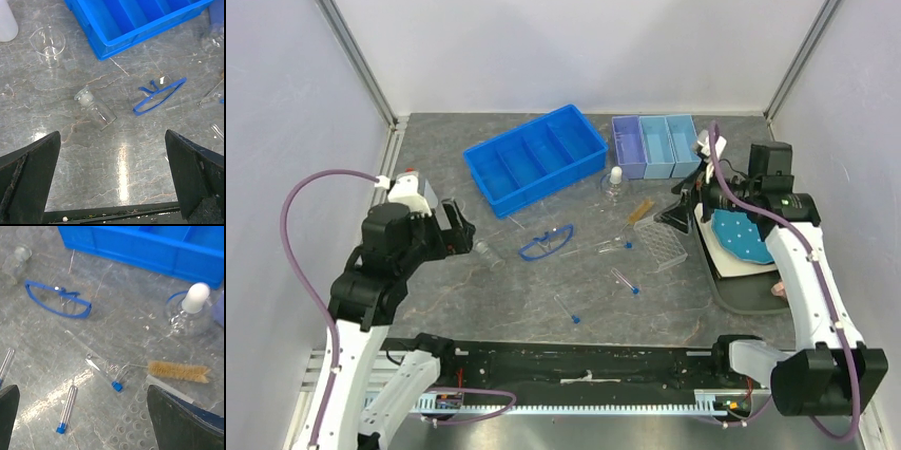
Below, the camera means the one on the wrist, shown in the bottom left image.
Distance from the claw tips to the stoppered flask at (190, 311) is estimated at 26.6 centimeters.
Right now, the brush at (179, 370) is 26.2 centimeters from the gripper tips.
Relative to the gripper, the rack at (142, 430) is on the right.
